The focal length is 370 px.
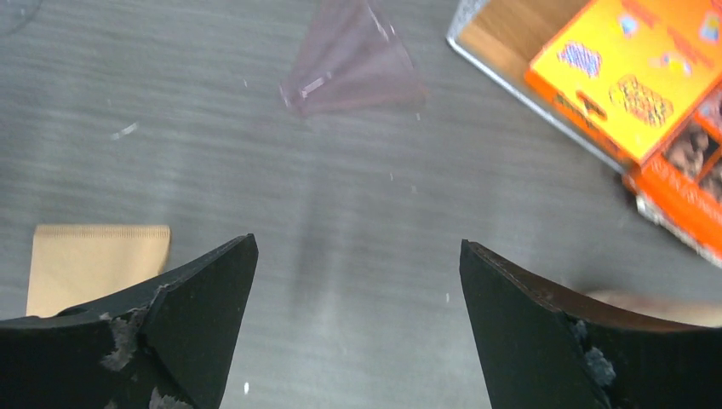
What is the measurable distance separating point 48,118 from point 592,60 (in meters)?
0.450

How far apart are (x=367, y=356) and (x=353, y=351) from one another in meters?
0.011

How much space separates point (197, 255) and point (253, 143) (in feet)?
0.341

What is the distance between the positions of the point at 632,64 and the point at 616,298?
17.0 cm

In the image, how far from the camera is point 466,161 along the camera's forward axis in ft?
1.022

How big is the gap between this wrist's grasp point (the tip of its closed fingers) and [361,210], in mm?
157

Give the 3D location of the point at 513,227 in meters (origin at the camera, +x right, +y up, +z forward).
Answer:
(0.124, -0.018, 0.303)

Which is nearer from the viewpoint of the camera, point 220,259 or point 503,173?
point 220,259

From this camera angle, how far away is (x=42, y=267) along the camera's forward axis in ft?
0.988

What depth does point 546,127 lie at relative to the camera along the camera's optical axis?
315mm

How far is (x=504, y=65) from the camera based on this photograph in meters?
0.311

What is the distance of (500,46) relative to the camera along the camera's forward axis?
31.4 centimetres

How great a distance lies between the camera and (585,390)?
0.067 m

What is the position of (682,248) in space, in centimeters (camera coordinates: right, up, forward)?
(26.1, -3.5, 29.8)

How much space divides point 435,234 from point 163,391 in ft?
0.801

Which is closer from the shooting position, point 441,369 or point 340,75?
point 441,369

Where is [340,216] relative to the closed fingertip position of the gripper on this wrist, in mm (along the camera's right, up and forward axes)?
(-16, 8, 156)

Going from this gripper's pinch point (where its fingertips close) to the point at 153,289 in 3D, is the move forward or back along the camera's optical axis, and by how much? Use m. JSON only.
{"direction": "back", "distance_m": 0.060}

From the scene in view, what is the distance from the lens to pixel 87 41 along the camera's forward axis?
333 millimetres

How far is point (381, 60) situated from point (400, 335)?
234 mm

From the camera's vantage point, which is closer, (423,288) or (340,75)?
(423,288)

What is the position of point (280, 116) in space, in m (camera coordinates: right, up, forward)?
(-0.072, 0.078, 0.320)

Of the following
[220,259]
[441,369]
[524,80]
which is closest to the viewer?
[220,259]

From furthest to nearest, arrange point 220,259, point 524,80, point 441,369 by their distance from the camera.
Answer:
1. point 524,80
2. point 441,369
3. point 220,259

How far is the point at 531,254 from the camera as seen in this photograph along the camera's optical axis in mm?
299

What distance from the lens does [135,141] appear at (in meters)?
0.318

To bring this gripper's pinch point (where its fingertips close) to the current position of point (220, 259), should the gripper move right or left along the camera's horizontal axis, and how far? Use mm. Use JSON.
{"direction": "left", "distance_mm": 42}
